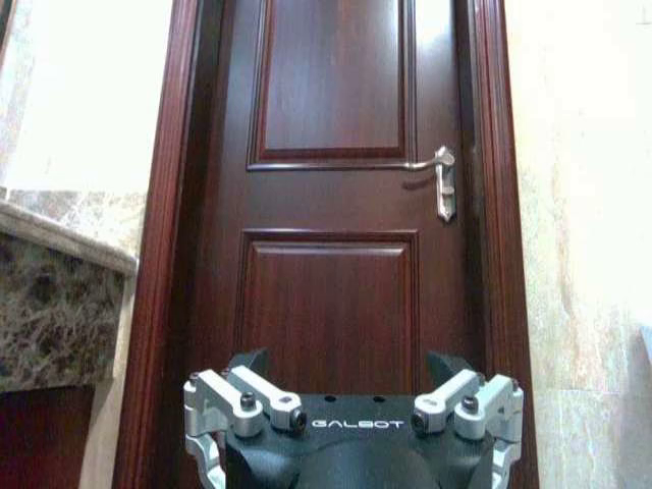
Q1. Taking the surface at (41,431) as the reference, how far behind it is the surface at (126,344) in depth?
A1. around 0.141 meters

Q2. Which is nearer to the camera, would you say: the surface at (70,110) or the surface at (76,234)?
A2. the surface at (76,234)

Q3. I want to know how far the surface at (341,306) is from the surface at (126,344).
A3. around 0.500 meters

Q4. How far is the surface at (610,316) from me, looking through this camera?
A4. around 0.643 meters

